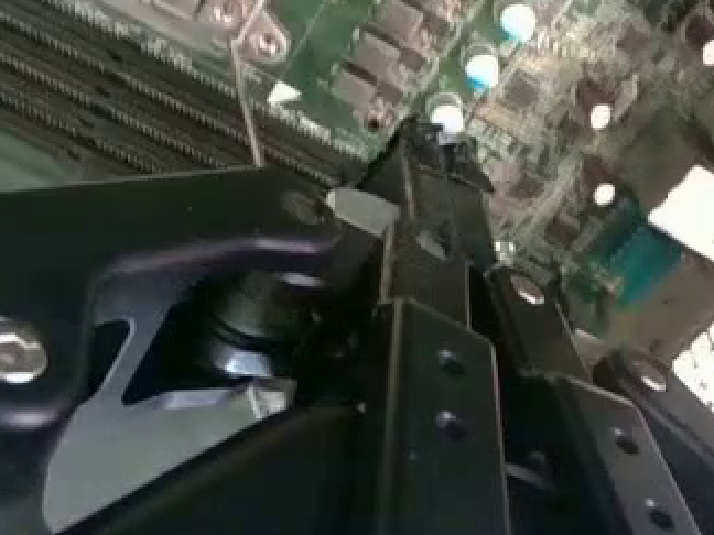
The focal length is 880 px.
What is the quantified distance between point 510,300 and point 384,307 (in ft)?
0.087

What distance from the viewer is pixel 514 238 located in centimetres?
23.5

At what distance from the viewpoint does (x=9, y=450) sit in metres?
0.067

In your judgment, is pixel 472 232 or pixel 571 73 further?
pixel 571 73

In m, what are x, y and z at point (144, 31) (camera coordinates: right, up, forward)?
(-0.050, 0.055, 0.203)

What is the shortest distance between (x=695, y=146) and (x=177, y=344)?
138 millimetres

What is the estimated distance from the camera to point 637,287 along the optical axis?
0.229 metres

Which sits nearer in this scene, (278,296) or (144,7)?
(278,296)

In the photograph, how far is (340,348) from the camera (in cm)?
10.9

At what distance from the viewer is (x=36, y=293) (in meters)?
0.077

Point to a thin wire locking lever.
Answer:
(252,130)

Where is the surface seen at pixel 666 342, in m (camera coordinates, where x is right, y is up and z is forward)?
(0.075, -0.018, 0.213)

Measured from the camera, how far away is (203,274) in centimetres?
9.8

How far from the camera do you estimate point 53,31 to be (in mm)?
203

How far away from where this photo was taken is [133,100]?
0.213 m

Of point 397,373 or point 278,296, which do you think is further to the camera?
point 278,296

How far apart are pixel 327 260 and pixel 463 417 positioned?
33mm
